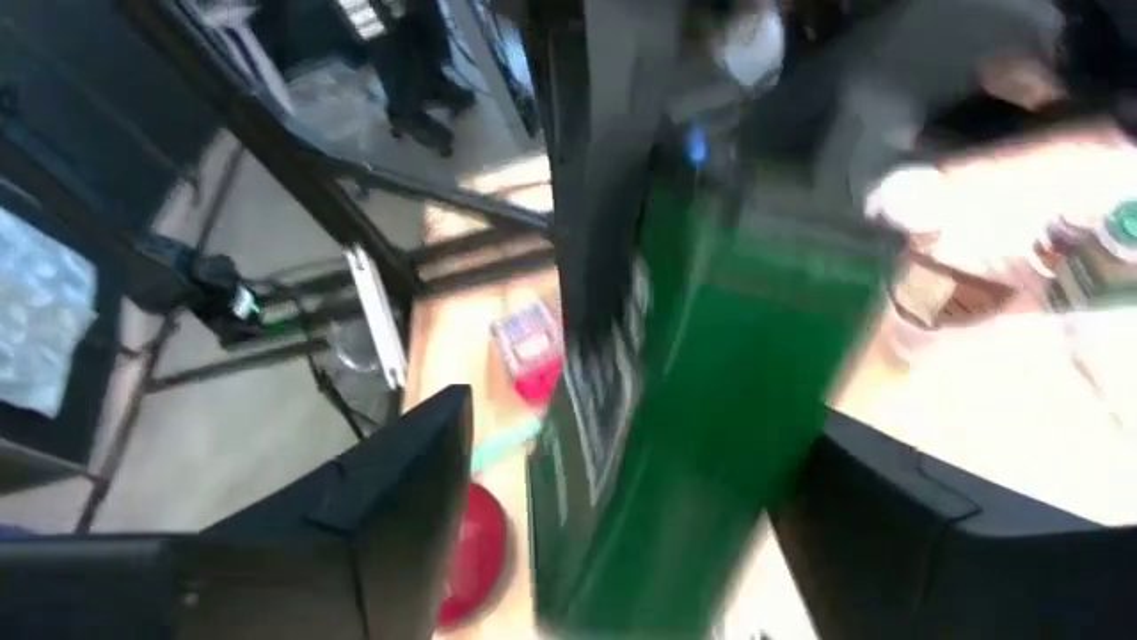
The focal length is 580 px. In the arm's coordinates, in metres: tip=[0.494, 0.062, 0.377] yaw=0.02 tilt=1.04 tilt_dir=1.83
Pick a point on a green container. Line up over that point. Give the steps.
Green container: pixel (684, 420)
Going straight down, the gripper lands at: (620, 415)
Offset right in the picture ≈ 0.016 m
Offset up in the picture ≈ -0.014 m
Picture right, in the arm's axes = (cos(yaw), sin(yaw)) = (cos(0.02), sin(0.02)) = (1.000, 0.020)
Picture up, in the arm's axes = (-sin(yaw), cos(yaw)) = (-0.020, 1.000)
Move = offset right × picture right + offset up × picture up = 0.016 × (1.000, 0.020) + (-0.014) × (-0.020, 1.000) = (0.016, -0.014) m
Goal = tip + move = (0.494, 0.062) + (0.016, -0.014) = (0.510, 0.048) m
Length of the move = √(0.016² + (-0.014)²) = 0.021 m
Lined up before the move (within 0.02 m)? 0.021 ≥ 0.02, so no
